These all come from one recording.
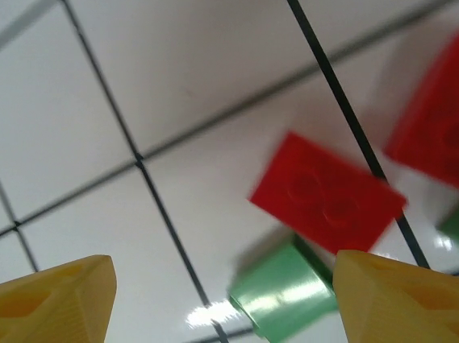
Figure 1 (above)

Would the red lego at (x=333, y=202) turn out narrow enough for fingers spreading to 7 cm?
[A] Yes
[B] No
A

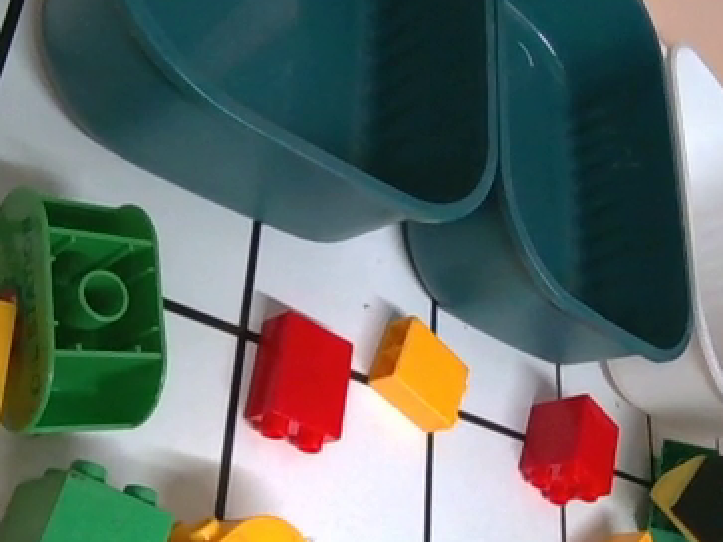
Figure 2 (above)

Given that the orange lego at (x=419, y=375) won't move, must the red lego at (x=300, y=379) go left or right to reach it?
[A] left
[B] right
B

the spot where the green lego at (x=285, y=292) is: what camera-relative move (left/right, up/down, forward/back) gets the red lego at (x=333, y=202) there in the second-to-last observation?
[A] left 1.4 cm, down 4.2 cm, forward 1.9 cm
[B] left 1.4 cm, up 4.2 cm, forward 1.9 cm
A

